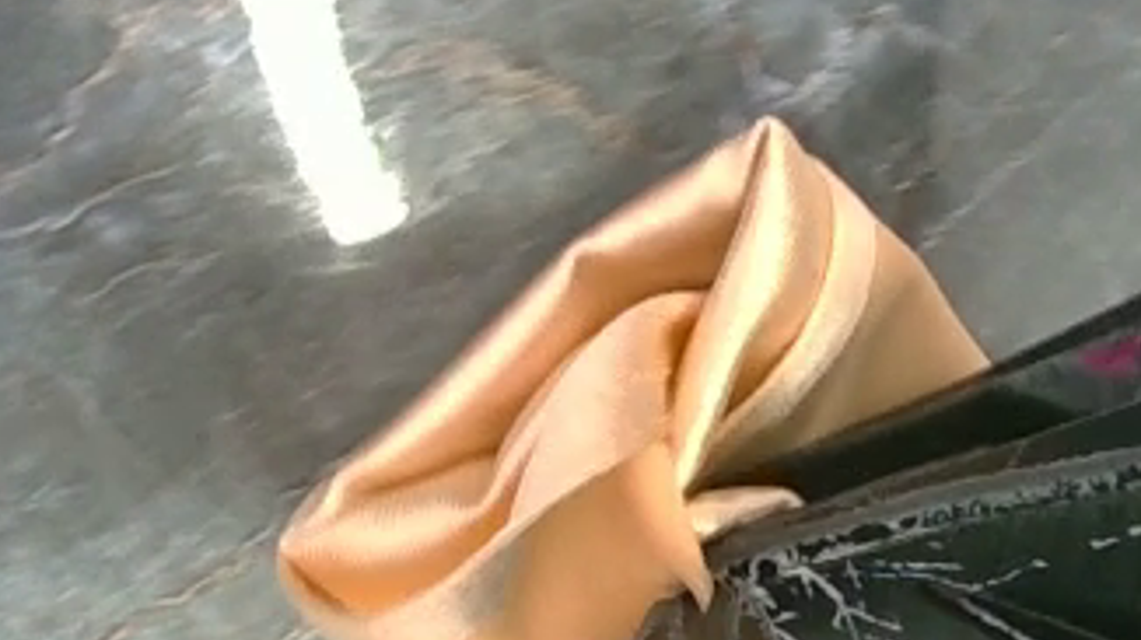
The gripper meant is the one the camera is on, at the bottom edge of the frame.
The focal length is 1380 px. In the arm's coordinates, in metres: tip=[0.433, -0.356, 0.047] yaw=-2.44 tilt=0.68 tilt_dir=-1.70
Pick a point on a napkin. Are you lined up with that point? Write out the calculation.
Napkin: pixel (596, 431)
Where the gripper would land, going straight down: (572, 504)
Gap right in the picture ≈ -0.009 m
Gap up in the picture ≈ 0.022 m
Picture right, in the arm's axes = (cos(yaw), sin(yaw)) = (cos(-2.44), sin(-2.44)) = (-0.764, -0.645)
Picture up, in the arm's axes = (-sin(yaw), cos(yaw)) = (0.645, -0.764)
Move = gap right × picture right + gap up × picture up = -0.009 × (-0.764, -0.645) + 0.022 × (0.645, -0.764) = (0.021, -0.011) m
Target = tip + move = (0.433, -0.356) + (0.021, -0.011) = (0.454, -0.367) m
Distance to move = √(0.021² + (-0.011)²) = 0.024 m
Lined up (within 0.02 m)? 0.024 ≥ 0.02, so no
